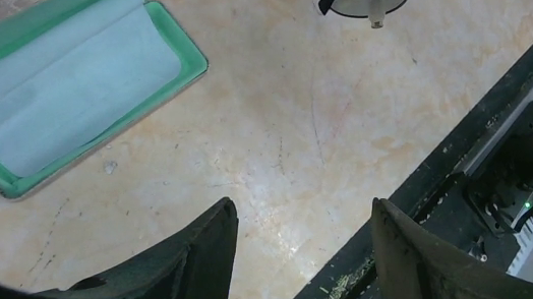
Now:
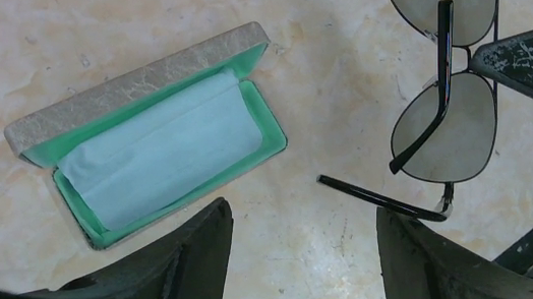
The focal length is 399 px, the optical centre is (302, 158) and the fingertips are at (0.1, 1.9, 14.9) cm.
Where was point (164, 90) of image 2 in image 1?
[57, 9]
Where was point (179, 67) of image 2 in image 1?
out of view
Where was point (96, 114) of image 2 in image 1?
out of view
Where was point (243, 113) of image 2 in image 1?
[155, 37]
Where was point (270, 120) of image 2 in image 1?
[186, 42]
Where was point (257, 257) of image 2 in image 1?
[196, 186]
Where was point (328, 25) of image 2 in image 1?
out of view
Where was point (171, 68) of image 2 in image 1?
out of view
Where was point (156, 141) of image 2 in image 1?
[58, 75]
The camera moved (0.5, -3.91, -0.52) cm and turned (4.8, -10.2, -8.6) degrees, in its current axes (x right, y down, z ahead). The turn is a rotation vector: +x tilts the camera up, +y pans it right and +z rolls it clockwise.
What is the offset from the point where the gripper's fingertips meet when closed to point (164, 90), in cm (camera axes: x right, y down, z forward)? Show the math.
Match in image 1: (57, 9)
Lens distortion: small
Corrected for the turn = (57, 9) rotated by (-4.8, 10.2, 8.6) degrees = (170, 30)
Shift in y = 30 - 90 = -60 px
Pixels from centre = 30 - 158 = -128 px
Depth = (focal length * move down - pixels from centre * move ahead) / shift = (399 * (-3.91) - (-128) * (-0.52)) / (-60) = (-1560.09 - 66.56) / (-60) = -1626.65 / (-60) = 27.1 cm
Right of the camera = (x - centre x) * depth / focal length = (164 - 302) * 27.1 / 399 = -9.4 cm
Down from the camera = (y - centre y) * depth / focal length = (90 - 158) * 27.1 / 399 = -4.6 cm
Offset = (right, down, depth) - fingertips = (-9.4, -4.6, 27.1) - (0.1, 1.9, 14.9) = (-9.5, -6.5, 12.2) cm
Between the fingers? no
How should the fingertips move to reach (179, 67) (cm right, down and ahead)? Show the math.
Match in image 1: out of view, so can't triangulate
Depth ~ 23.3 cm
Right of the camera = (x - centre x) * depth / focal length = (179 - 302) * 23.3 / 399 = -7.2 cm
Down from the camera = (y - centre y) * depth / focal length = (67 - 158) * 23.3 / 399 = -5.3 cm
Offset = (right, down, depth) - fingertips = (-7.2, -5.3, 23.3) - (0.1, 1.9, 14.9) = (-7.3, -7.2, 8.4) cm
Between the fingers? no
